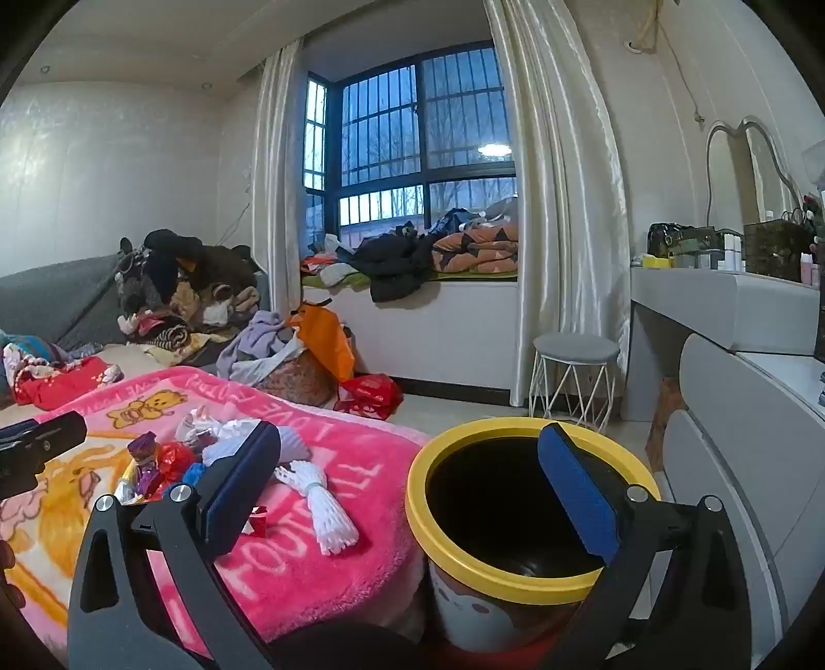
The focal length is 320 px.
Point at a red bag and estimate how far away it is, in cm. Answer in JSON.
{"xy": [374, 396], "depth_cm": 161.9}
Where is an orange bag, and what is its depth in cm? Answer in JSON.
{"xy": [319, 327], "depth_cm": 164.4}
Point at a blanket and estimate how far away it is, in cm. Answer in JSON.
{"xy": [479, 250], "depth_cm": 148.6}
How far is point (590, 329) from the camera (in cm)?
123.6
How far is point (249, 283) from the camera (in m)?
1.872
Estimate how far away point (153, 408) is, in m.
0.517
